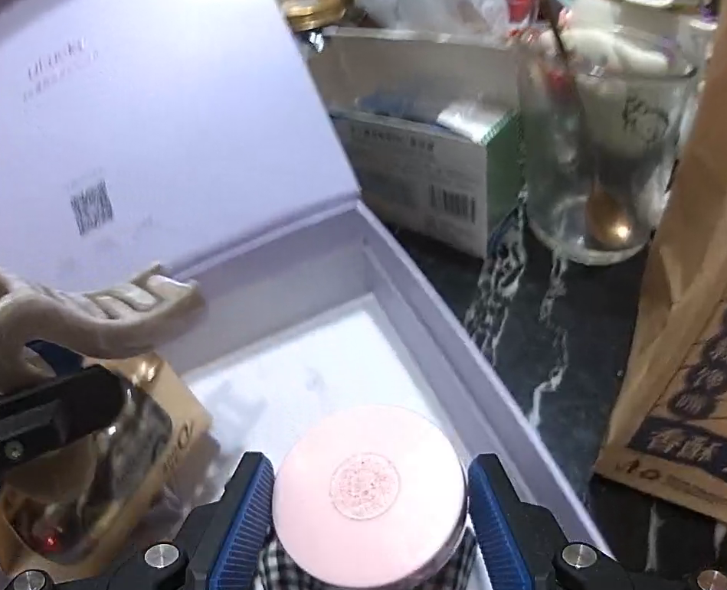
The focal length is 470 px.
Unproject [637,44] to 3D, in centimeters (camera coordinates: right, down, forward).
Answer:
(14.9, -14.3, 20.3)

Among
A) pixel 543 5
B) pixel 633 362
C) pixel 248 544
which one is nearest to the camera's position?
pixel 248 544

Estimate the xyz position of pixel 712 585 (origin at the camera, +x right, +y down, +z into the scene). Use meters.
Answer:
(0.063, 0.050, 0.055)

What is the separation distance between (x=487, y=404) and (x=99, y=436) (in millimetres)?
130

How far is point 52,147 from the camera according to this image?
17.7cm

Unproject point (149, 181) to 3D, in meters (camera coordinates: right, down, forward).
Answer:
(-0.091, -0.050, 0.184)

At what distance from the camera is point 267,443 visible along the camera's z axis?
0.187m

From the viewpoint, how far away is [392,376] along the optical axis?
19.8cm

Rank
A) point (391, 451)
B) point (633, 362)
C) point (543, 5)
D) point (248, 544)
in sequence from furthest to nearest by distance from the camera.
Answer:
1. point (543, 5)
2. point (633, 362)
3. point (391, 451)
4. point (248, 544)

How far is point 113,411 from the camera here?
0.116 m

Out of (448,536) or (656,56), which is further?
(656,56)

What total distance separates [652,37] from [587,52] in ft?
0.136

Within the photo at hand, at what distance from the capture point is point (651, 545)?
129mm

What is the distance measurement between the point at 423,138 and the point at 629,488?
0.580 feet

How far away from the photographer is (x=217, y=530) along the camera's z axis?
8.1 centimetres

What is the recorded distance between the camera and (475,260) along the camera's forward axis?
24.4 centimetres

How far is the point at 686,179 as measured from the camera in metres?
0.126

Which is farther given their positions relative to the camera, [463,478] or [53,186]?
[53,186]

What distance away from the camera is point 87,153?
0.180 meters

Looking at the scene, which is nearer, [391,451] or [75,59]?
[391,451]

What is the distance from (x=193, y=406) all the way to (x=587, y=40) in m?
0.270

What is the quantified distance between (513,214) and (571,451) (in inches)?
5.31
